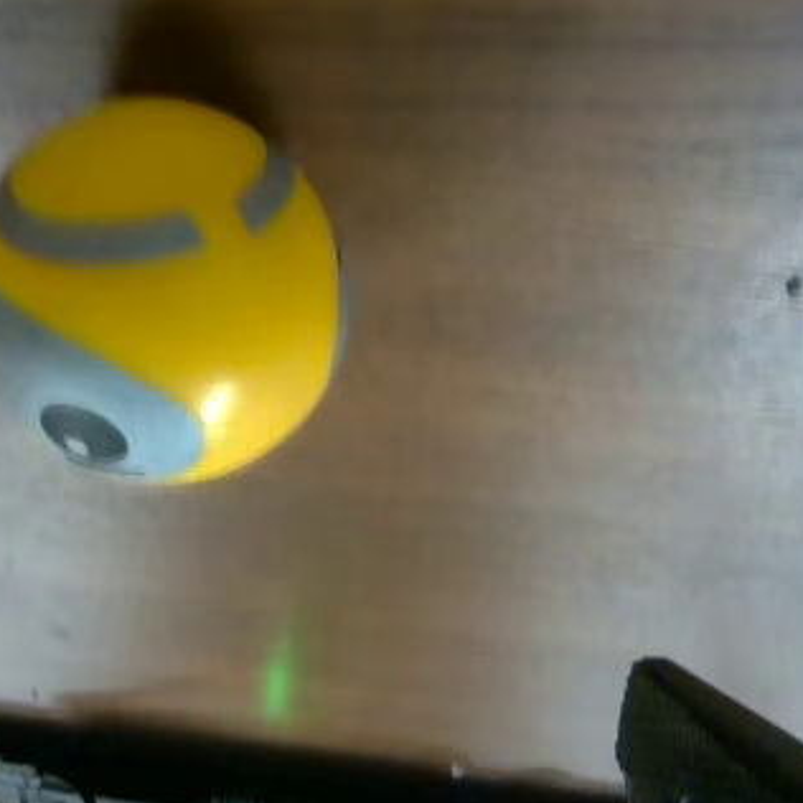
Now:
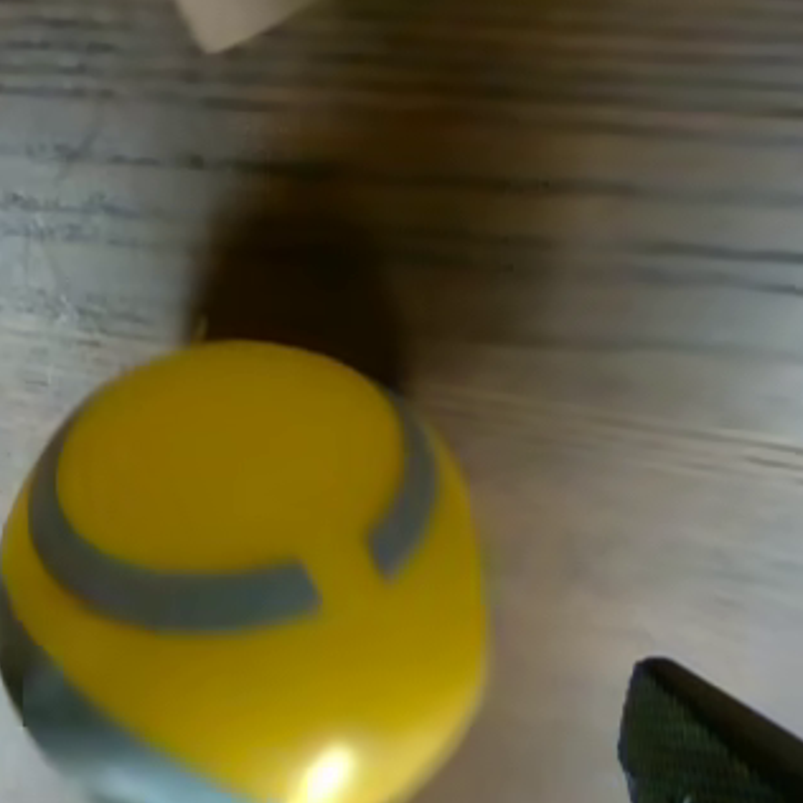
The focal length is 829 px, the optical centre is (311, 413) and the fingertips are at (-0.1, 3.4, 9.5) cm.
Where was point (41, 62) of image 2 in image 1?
out of view
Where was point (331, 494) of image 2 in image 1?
[215, 179]
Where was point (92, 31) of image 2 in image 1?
out of view
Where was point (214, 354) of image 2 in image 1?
[125, 106]
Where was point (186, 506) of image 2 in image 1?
[109, 193]
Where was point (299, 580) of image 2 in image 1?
[188, 226]
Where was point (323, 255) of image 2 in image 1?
[208, 37]
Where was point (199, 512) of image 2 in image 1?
[118, 195]
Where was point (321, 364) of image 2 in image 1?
[207, 109]
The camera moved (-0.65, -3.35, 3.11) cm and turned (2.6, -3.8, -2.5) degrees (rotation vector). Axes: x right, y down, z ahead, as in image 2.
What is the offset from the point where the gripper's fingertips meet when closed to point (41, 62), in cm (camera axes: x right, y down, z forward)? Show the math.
Same point in image 1: out of view, so can't triangulate
Estimated depth ~ 8.8 cm
Right of the camera = (x - centre x) * depth / focal length = (41 - 311) * 8.8 / 829 = -2.9 cm
Down from the camera = (y - centre y) * depth / focal length = (62 - 413) * 8.8 / 829 = -3.7 cm
From the fingertips = (right, down, depth) - fingertips = (-2.9, -3.7, 8.8) - (-0.1, 3.4, 9.5) = (-2.8, -7.1, -0.7) cm
Would closing now pinch that exact spot? no
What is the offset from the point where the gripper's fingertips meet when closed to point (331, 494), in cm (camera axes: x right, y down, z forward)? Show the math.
Same point in image 1: (215, 179)
Lens distortion: small
Without the rotation = (215, 179) rotated by (-2.6, 3.8, 2.5) degrees = (280, 218)
Disparity in y = 218 - 494 = -276 px
Pixels from centre = 218 - 413 = -195 px
Depth = (focal length * move down - pixels from centre * move ahead) / disparity = (829 * (-3.35) - (-195) * 3.11) / (-276) = (-2777.15 - (-606.45)) / (-276) = -2170.7 / (-276) = 7.9 cm
Right of the camera = (x - centre x) * depth / focal length = (331 - 311) * 7.9 / 829 = 0.2 cm
Down from the camera = (y - centre y) * depth / focal length = (494 - 413) * 7.9 / 829 = 0.8 cm
From the fingertips = (right, down, depth) - fingertips = (0.2, 0.8, 7.9) - (-0.1, 3.4, 9.5) = (0.3, -2.6, -1.6) cm
Would closing now pinch that exact spot? no
